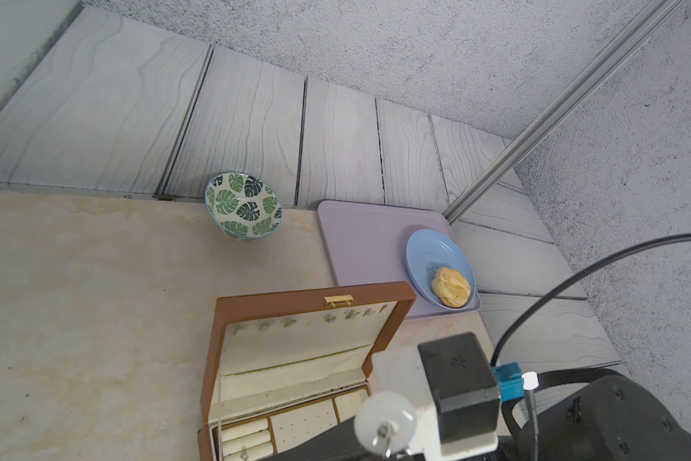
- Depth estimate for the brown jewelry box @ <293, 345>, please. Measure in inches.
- 16.5 inches
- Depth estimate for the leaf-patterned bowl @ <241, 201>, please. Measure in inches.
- 24.4 inches
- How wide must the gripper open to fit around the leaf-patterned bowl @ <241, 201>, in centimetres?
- 10.5 centimetres
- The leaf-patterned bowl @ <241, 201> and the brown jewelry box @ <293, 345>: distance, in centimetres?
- 31.4 centimetres
